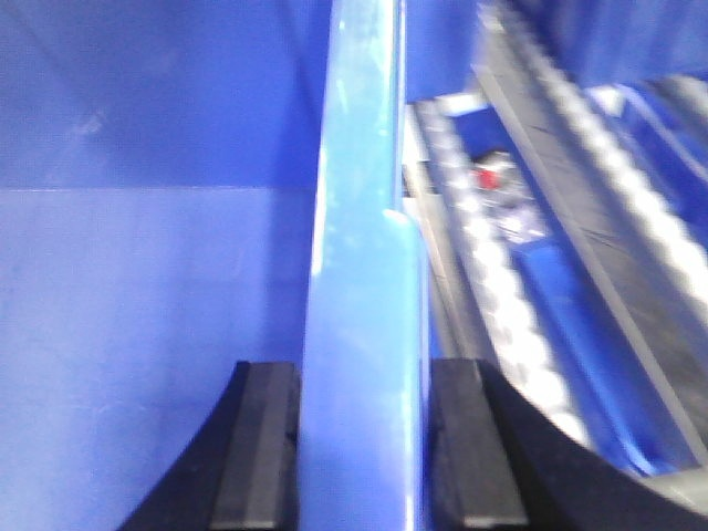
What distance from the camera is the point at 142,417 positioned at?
0.850 feet

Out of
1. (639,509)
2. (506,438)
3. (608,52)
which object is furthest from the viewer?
(608,52)

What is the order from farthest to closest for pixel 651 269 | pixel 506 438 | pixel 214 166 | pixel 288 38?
pixel 651 269, pixel 214 166, pixel 288 38, pixel 506 438

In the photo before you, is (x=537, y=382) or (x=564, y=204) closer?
(x=537, y=382)

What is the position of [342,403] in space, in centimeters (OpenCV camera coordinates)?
(-0.2, 2.9, 9.9)

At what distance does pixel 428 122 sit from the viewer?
607 mm

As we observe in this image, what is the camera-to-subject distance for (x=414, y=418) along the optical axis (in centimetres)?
9.6

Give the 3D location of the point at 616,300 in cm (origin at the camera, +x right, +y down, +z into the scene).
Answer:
(19.7, 4.2, 41.4)

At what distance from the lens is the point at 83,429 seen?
260 millimetres

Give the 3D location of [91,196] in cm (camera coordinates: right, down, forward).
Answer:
(-15.9, -2.9, 33.3)

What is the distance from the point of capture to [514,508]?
7.6cm

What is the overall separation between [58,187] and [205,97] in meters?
0.144

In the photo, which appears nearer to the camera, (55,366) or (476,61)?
(55,366)

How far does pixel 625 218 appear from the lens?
47.4cm

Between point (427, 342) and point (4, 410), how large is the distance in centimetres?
23.7

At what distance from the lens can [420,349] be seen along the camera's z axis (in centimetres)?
10.5

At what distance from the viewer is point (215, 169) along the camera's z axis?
0.311m

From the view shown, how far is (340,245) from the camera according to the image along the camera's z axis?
110 millimetres

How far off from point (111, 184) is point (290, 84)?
0.142m

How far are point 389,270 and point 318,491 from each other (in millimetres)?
44

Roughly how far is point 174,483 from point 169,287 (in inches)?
8.76

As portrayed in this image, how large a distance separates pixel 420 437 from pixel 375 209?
1.73 inches

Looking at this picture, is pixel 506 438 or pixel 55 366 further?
pixel 55 366
